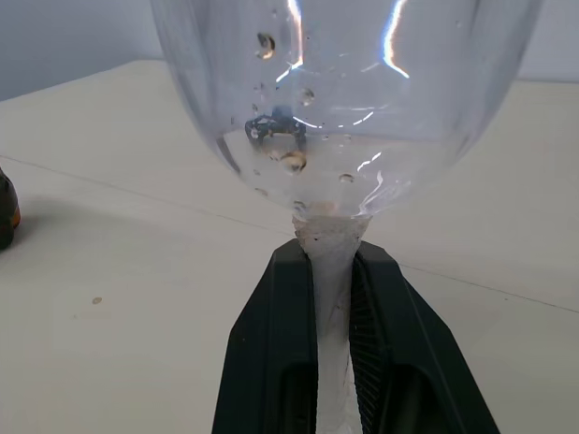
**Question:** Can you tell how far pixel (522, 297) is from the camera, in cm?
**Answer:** 17.9 cm.

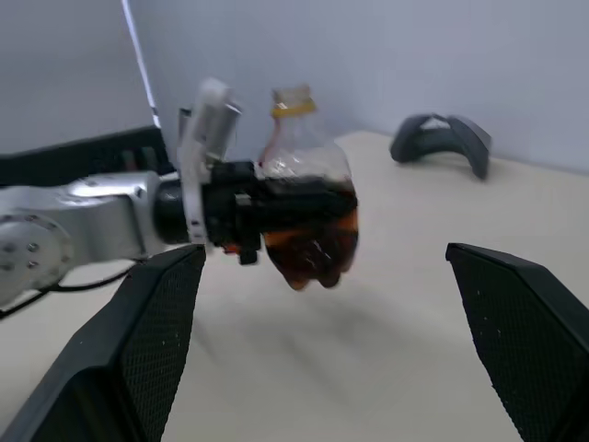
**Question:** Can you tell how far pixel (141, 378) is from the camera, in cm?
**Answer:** 6.3 cm.

